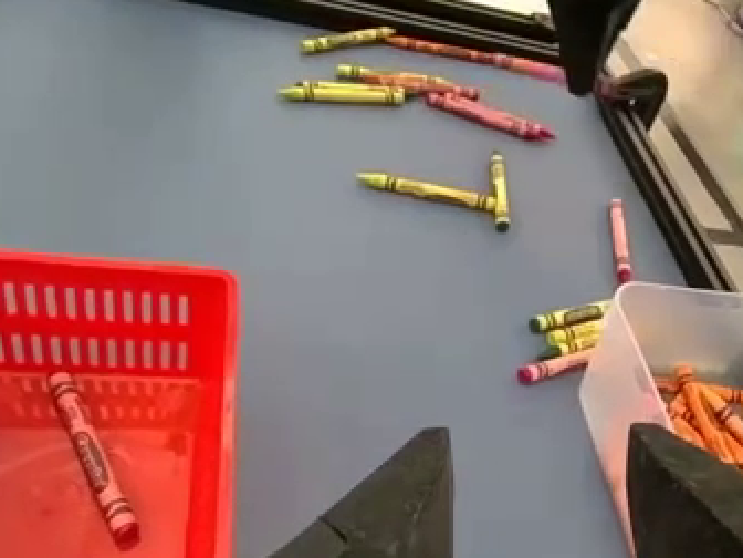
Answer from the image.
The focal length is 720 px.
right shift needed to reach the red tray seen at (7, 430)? No.
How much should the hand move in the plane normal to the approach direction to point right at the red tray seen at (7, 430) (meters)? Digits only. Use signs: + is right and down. (-0.192, 0.075)
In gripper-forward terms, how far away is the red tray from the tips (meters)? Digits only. 0.152
